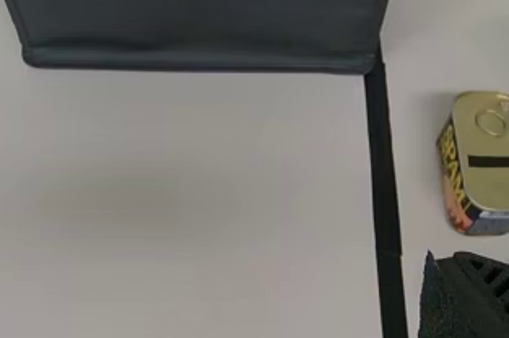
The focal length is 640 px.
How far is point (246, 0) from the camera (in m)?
0.48
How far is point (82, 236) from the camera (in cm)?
47.7
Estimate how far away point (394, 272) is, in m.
0.47
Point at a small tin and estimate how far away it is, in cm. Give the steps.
Position in the image: (493, 179)
Endpoints: (481, 92), (498, 234)
Apparent span = sqrt((498 - 481)^2 + (234 - 92)^2) = 143 px
Actual span ≈ 10.9 cm
Distance from the camera = focal length * actual span / apparent span = 640 * 10.9 / 143 = 48.8 cm
